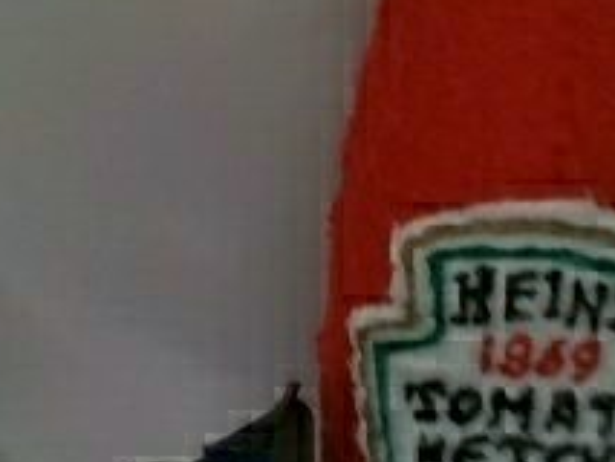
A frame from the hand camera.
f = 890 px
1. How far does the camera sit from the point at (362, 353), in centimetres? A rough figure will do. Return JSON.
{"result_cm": 16}
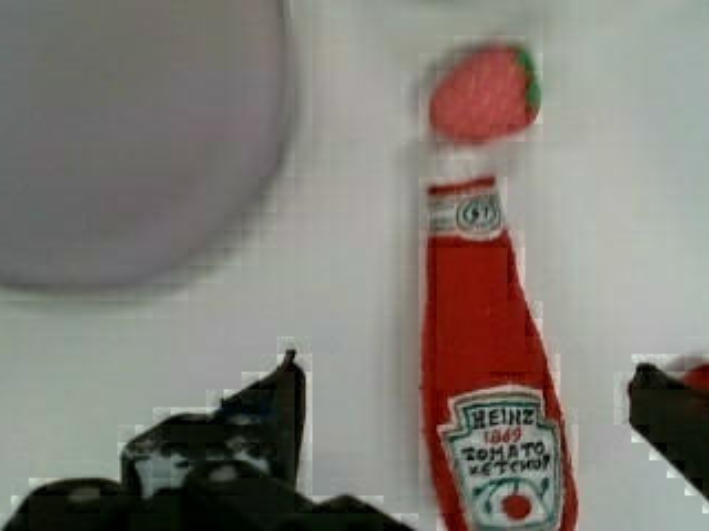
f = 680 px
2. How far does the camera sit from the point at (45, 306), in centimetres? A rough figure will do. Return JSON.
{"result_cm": 34}
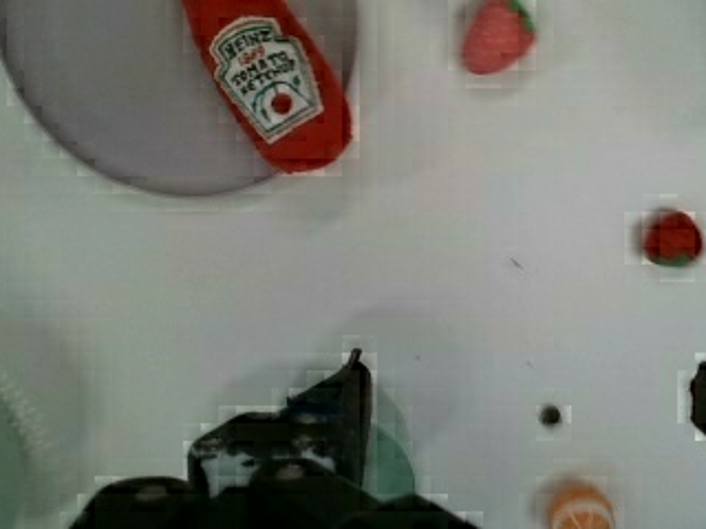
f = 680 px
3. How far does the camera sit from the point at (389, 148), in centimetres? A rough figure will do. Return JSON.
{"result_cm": 47}
